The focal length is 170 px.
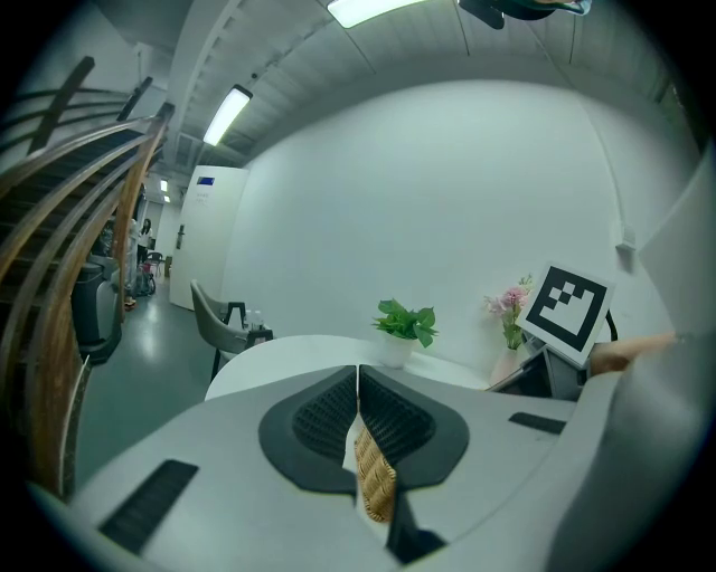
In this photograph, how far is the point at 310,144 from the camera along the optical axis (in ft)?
3.710

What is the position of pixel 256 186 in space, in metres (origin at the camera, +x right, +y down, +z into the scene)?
(-1.135, -1.126, 1.579)

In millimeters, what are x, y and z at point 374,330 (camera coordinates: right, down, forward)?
(73, 198, 733)

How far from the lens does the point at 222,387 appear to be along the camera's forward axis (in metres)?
0.231

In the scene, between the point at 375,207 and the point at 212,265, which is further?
the point at 212,265

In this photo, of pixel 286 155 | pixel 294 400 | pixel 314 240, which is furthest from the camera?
pixel 286 155

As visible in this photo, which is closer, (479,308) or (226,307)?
(479,308)

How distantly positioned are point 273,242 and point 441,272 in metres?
1.200

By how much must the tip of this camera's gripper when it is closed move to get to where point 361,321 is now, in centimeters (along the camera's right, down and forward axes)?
(1.1, 11.2, 66.1)

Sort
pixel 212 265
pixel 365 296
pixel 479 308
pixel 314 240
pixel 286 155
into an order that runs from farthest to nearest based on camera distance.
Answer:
1. pixel 212 265
2. pixel 286 155
3. pixel 314 240
4. pixel 365 296
5. pixel 479 308

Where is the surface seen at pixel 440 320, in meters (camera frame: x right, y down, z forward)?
(0.309, 0.129, 0.590)

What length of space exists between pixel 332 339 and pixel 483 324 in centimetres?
53.5

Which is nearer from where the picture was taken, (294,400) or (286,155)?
(294,400)

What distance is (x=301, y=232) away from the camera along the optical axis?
1.055m

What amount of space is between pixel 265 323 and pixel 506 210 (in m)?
1.583

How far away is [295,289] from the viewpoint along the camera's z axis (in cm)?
103.7

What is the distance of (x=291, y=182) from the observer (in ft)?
3.927

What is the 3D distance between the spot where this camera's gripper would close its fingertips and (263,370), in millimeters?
327

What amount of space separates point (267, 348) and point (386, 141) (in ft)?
3.638

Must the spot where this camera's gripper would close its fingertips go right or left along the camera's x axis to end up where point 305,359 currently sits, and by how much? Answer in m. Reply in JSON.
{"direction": "left", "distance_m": 0.143}

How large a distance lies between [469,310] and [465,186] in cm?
49.3

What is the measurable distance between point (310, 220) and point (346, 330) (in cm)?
71.0

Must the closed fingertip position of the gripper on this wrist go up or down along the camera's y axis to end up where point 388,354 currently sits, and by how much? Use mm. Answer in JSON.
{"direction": "down", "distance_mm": 138}

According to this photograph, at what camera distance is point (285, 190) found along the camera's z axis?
1226mm

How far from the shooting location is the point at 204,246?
178.1cm

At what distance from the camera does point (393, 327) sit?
428 mm

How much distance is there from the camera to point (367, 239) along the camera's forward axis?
0.786 m
